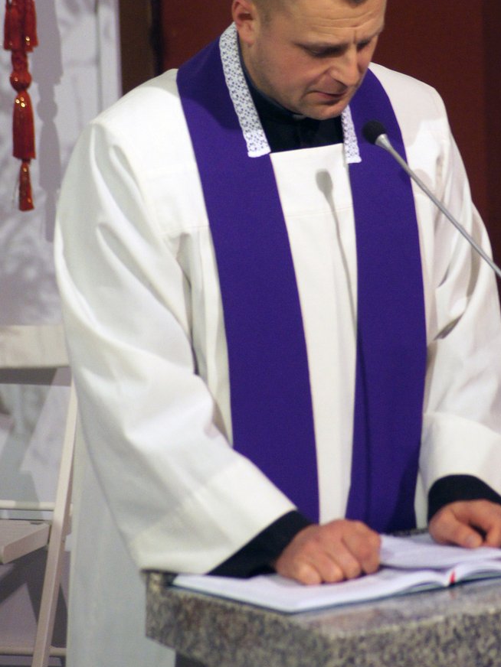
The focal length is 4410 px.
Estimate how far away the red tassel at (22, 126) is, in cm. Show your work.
Endpoints: (22, 91), (24, 161)
Real size: about 9.8 cm
Size in the image = sqrt((24 - 22)^2 + (161 - 91)^2) = 70 px
Depth = focal length * real size / size in the image = 4410 * 9.8 / 70 = 617.4 cm
